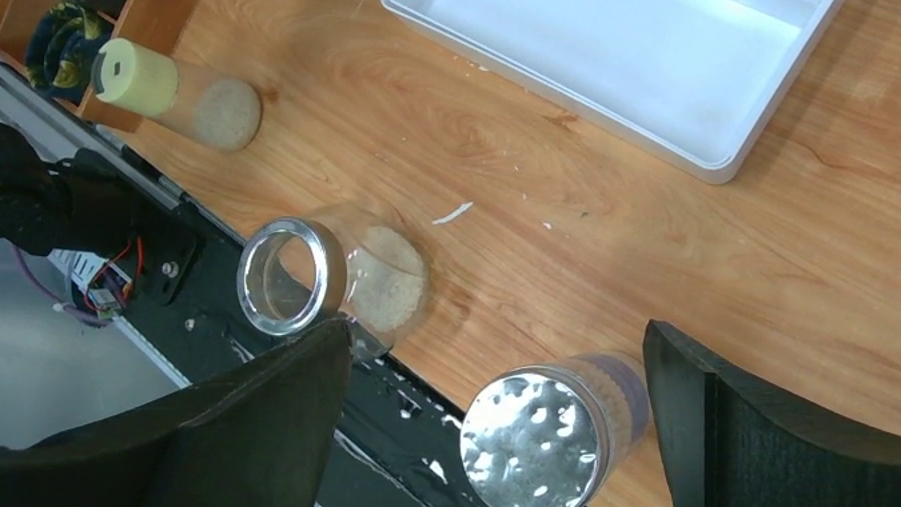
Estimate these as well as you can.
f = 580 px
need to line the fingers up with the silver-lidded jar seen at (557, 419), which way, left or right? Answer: right
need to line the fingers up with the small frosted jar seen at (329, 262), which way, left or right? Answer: left
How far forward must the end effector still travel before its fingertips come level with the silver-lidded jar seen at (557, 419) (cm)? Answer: 1.0
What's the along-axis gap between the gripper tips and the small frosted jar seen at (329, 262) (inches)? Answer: 4.8
